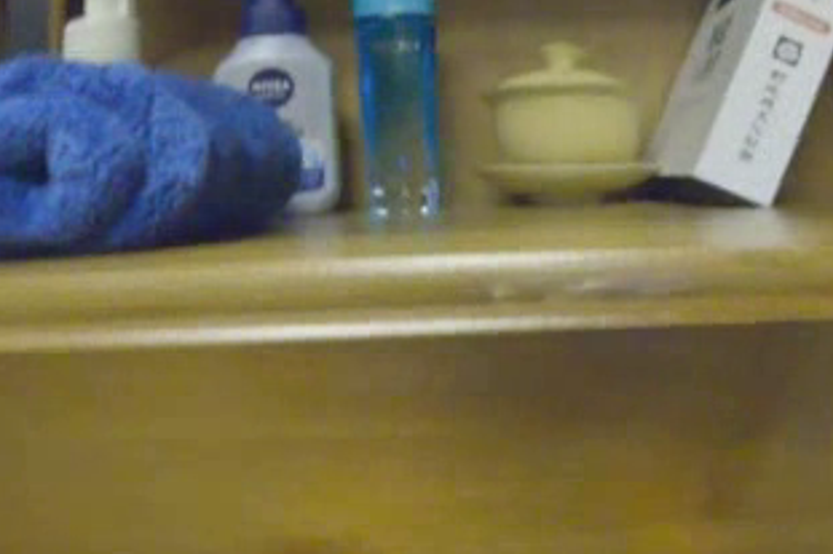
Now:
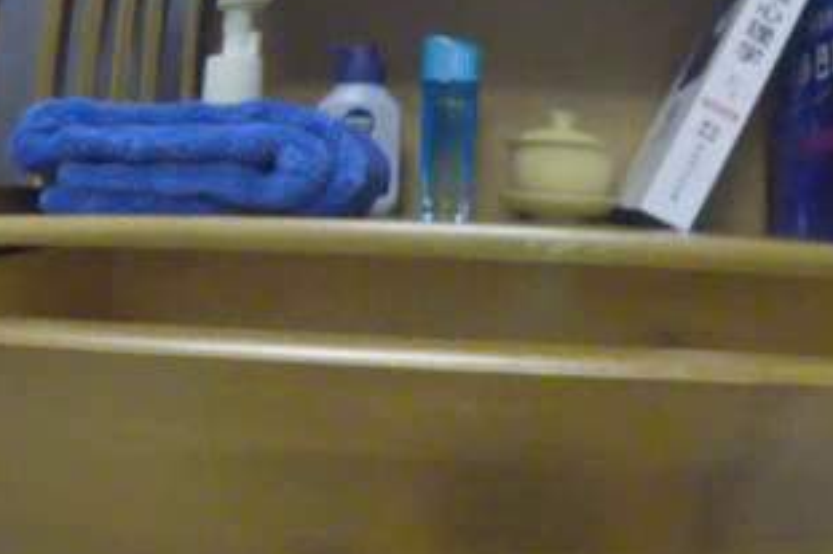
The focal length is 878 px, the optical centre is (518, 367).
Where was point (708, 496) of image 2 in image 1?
moved
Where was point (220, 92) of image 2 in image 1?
[83, 71]
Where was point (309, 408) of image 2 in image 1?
moved
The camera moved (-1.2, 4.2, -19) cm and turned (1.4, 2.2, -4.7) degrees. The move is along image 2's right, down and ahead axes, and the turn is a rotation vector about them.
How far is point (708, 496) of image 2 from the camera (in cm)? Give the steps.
Same point in image 1: it moved, so can't triangulate
Depth ≈ 15.5 cm
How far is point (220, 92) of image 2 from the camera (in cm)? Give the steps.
Same point in image 1: (83, 71)
Lens distortion: too large to triangulate
Depth ≈ 57.8 cm
